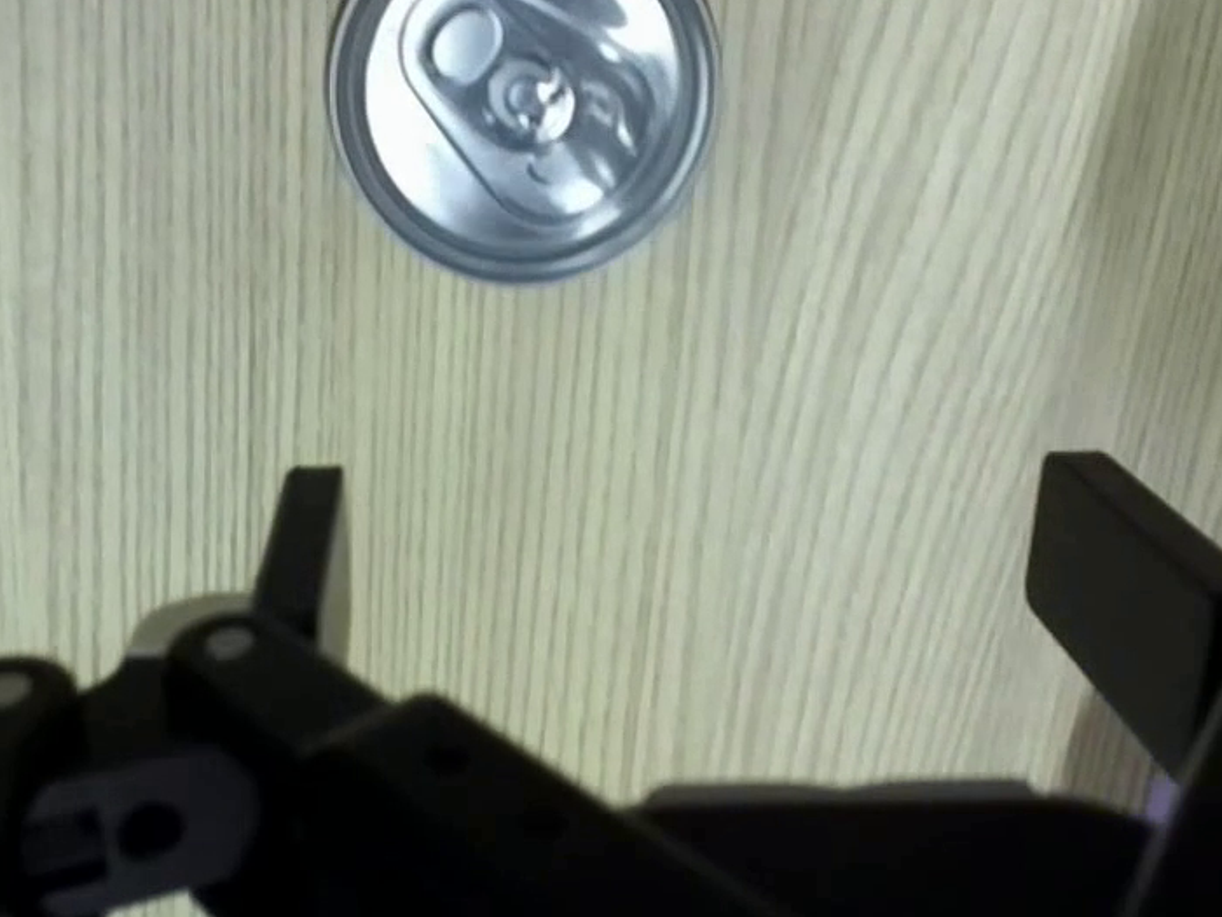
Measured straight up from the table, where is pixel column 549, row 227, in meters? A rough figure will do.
0.10 meters.
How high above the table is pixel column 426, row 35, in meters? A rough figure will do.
0.10 meters.
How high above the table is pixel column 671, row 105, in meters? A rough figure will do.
0.10 meters.
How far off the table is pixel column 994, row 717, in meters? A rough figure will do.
0.00 meters.
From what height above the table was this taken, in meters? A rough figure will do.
0.28 meters.
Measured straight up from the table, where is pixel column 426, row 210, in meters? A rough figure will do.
0.10 meters.
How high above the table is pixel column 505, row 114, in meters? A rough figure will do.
0.10 meters.
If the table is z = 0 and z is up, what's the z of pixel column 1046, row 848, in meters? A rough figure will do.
0.21 meters.
